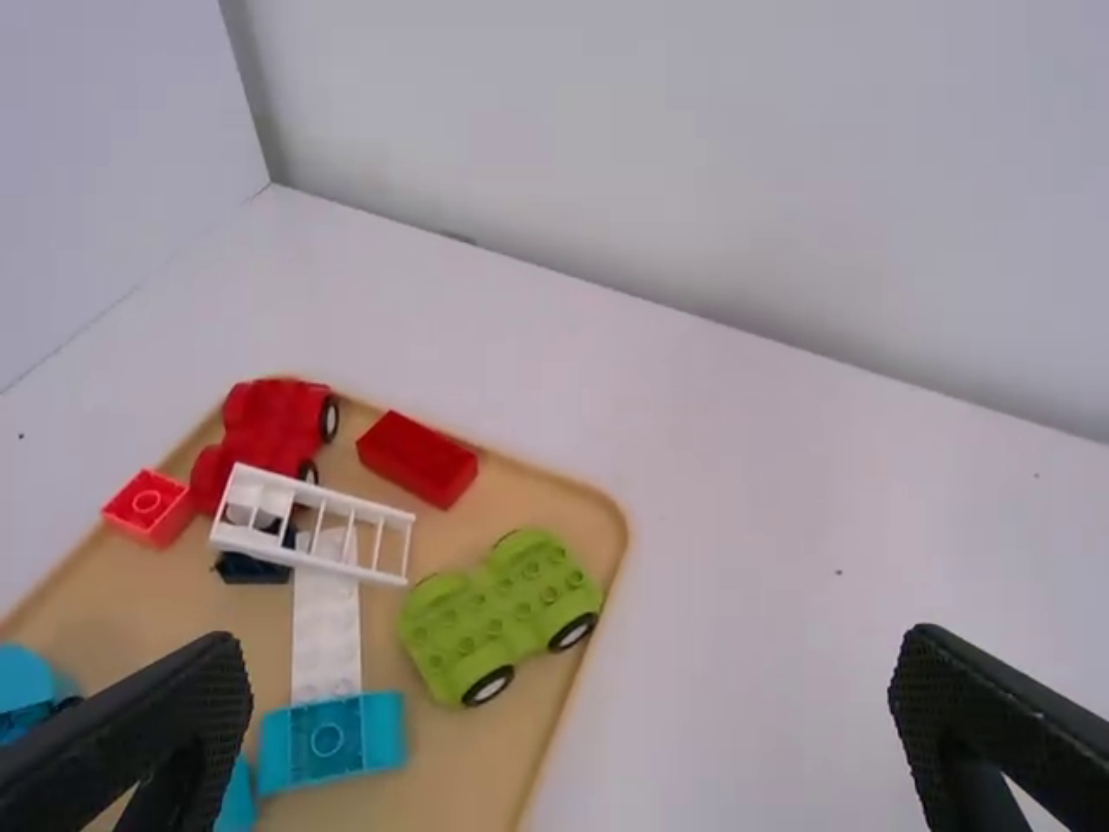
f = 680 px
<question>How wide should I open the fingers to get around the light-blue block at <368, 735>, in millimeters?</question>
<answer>33 millimeters.</answer>
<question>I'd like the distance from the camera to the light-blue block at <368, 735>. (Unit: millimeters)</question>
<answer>291 millimeters.</answer>
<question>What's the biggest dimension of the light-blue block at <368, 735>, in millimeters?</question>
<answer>60 millimeters.</answer>
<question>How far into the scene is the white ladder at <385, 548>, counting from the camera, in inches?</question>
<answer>14.5 inches.</answer>
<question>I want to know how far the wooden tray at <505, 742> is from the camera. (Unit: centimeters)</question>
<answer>31.5 centimeters.</answer>
